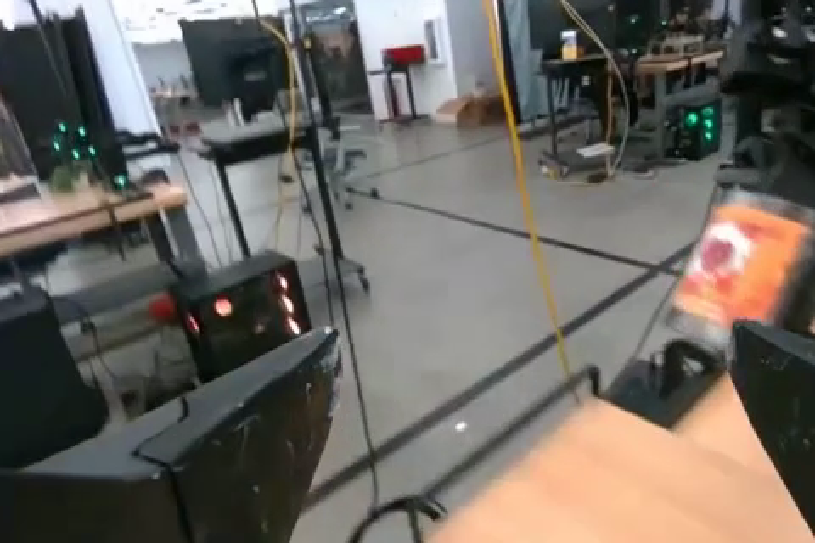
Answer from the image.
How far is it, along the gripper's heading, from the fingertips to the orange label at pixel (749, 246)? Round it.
7 inches
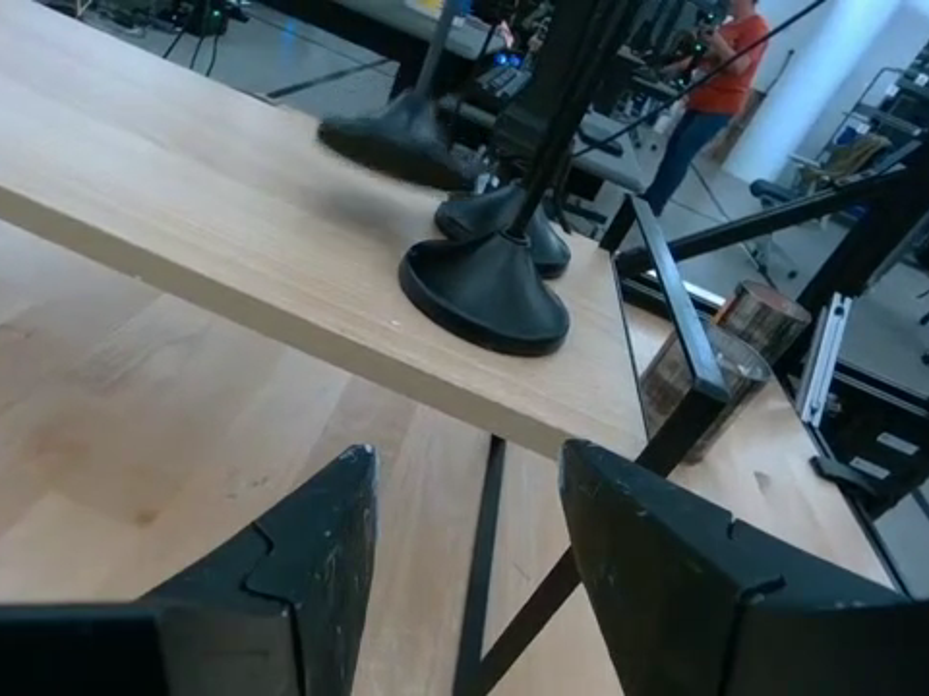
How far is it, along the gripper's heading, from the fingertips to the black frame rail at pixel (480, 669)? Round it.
4 inches
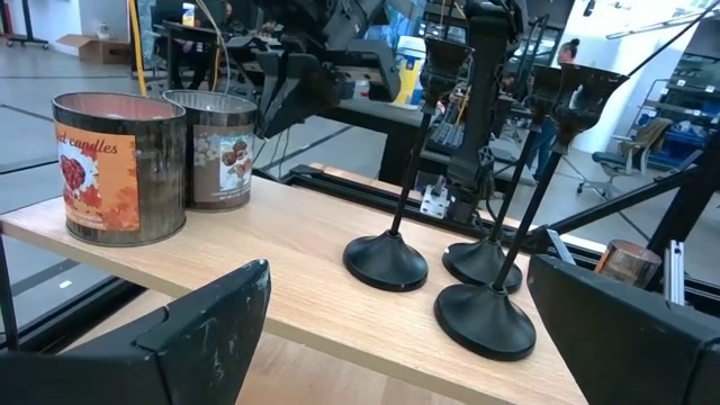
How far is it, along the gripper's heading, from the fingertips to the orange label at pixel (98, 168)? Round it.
5 inches
